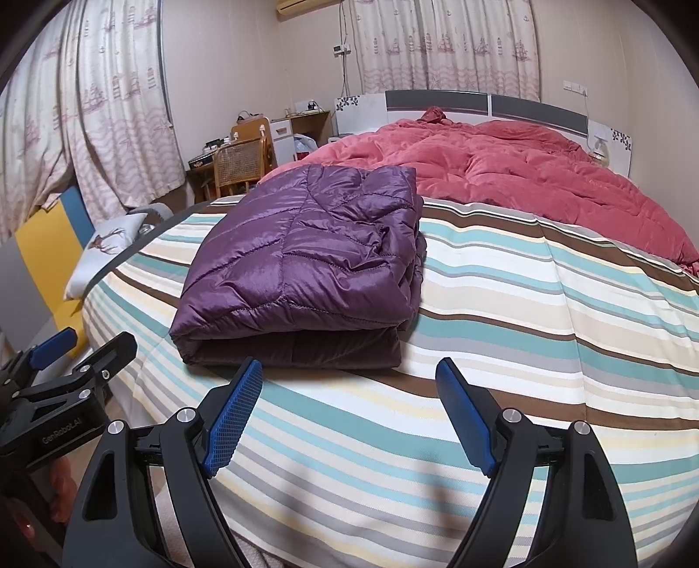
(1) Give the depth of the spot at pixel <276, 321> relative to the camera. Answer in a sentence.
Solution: It's 18.4 cm away.
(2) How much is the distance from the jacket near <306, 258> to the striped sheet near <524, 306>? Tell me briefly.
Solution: Somewhere around 22.7 cm.
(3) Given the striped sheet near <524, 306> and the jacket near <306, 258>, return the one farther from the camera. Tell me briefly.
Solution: The striped sheet, by depth.
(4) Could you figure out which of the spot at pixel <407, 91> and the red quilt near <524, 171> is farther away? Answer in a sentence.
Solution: It's the spot at pixel <407, 91>.
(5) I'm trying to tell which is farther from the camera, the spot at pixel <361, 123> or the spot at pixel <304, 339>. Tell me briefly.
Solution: The spot at pixel <361, 123>, I'd say.
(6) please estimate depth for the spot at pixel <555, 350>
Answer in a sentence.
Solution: It's 19.2 cm away.
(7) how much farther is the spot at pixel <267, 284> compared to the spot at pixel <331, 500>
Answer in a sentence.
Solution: The gap is 5.6 cm.
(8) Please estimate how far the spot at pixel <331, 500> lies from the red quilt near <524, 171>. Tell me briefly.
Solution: 91.1 cm or so.
